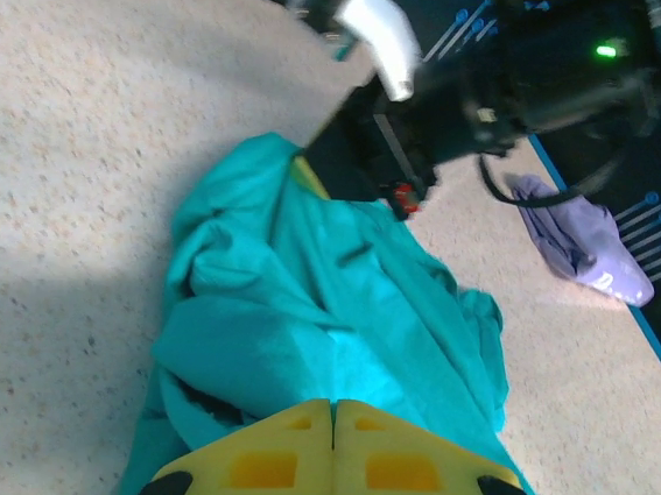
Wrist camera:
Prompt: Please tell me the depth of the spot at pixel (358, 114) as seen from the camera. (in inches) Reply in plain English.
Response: Looks like 9.9 inches.

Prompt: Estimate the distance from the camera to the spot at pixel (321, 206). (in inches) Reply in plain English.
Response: The camera is 12.7 inches from the spot at pixel (321, 206).

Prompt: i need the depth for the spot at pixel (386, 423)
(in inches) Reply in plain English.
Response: 3.1 inches from the camera.

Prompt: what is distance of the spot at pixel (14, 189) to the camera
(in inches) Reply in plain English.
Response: Roughly 10.0 inches.

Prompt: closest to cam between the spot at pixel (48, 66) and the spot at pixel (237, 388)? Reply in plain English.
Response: The spot at pixel (237, 388) sits closer.

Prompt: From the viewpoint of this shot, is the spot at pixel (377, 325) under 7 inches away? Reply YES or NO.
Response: NO

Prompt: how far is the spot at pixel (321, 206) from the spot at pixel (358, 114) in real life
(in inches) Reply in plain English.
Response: ~3.4 inches

